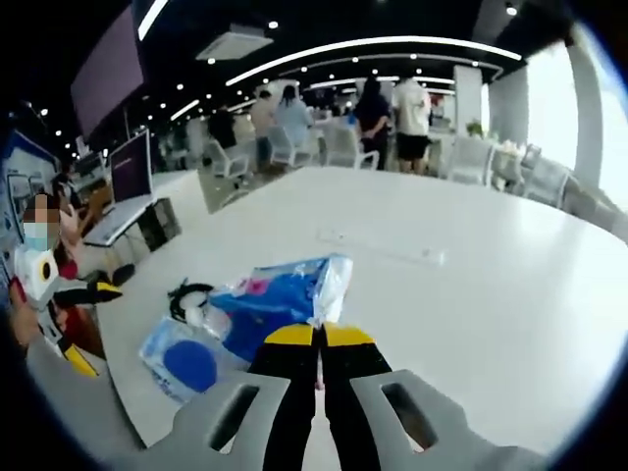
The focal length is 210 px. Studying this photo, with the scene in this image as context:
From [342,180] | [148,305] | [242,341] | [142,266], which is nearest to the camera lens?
[242,341]

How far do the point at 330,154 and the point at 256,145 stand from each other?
1.096 meters

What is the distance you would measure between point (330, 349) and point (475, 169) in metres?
2.185

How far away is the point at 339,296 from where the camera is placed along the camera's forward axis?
130 mm

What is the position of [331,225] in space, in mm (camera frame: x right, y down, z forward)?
(34, -17, 544)

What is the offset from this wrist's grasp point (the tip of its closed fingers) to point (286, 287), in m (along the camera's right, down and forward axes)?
(-0.035, -0.015, 0.019)

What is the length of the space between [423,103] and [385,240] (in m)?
2.278

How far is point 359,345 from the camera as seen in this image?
0.080 meters

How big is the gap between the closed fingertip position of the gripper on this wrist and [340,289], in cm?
1.8

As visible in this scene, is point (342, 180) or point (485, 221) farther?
point (342, 180)

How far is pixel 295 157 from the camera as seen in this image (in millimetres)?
2501

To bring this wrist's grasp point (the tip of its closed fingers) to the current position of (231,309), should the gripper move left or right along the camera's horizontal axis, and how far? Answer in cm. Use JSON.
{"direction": "left", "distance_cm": 8.9}

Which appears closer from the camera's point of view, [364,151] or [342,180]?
[342,180]

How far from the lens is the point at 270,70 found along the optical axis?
363.5 centimetres

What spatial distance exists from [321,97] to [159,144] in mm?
3848

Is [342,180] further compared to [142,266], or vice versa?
[342,180]

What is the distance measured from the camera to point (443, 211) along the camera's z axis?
549 millimetres

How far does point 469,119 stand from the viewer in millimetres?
3395

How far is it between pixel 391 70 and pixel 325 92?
2.764 metres

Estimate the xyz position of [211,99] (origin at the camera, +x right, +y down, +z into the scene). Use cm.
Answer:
(-250.1, -310.2, 369.4)

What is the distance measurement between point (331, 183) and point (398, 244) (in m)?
0.488

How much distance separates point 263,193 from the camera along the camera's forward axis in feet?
2.704

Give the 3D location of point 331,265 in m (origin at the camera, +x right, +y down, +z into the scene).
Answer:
(0.009, 0.024, 0.146)

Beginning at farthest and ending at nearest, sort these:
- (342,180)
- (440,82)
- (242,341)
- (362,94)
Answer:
(440,82) → (362,94) → (342,180) → (242,341)

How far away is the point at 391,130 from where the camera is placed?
7.277ft

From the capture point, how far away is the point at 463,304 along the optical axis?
272 mm

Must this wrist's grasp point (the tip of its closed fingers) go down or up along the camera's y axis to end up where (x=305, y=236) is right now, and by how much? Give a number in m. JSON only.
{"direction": "up", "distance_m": 0.043}
